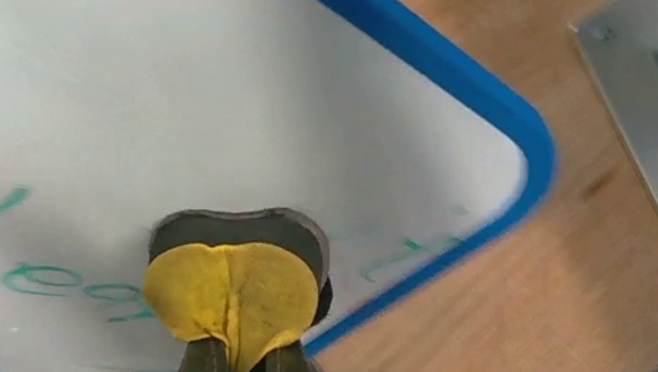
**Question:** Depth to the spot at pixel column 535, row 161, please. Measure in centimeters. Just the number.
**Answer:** 11.8

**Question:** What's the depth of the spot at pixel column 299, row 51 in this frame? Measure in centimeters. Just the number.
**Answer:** 10.1

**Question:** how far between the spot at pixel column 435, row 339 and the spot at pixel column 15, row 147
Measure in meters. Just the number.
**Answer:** 0.202

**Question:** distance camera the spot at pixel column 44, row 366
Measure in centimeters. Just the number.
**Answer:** 16.2

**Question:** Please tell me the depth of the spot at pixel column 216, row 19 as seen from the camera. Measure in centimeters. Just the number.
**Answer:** 9.6

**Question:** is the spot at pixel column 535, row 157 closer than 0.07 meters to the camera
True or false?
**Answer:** false

